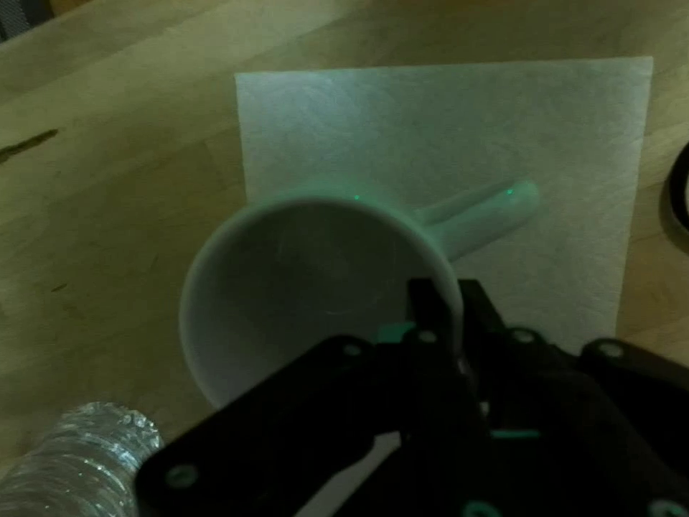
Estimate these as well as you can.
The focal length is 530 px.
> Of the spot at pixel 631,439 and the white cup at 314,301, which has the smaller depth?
Looks like the spot at pixel 631,439.
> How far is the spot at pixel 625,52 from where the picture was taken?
The depth is 8.6 inches.
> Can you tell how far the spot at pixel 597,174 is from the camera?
Depth: 9.2 inches.
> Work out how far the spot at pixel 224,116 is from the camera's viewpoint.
Around 9.2 inches.
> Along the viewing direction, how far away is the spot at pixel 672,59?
8.6 inches from the camera.
